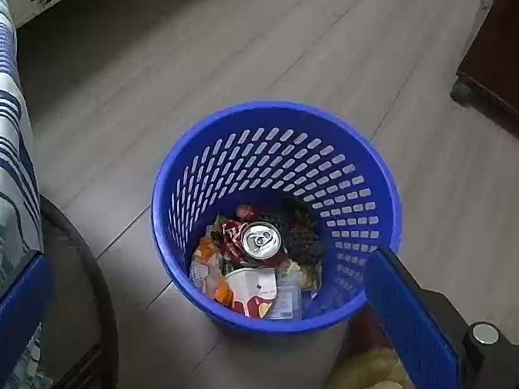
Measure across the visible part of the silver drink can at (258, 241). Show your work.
Physical span: about 5.5 cm
Opposite edges: (242, 247), (280, 235)
Span in pixels = sqrt((280 - 242)^2 + (247 - 235)^2) = 40 px
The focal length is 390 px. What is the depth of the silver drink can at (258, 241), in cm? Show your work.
Distance = focal length * physical span / span in pixels = 390 * 5.5 / 40 = 53.6 cm
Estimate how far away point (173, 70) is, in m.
0.830
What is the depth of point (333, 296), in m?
0.453
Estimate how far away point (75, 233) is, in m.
0.601
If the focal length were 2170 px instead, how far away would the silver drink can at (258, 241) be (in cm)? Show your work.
Distance = focal length * physical span / span in pixels = 2170 * 5.5 / 40 = 298.4 cm
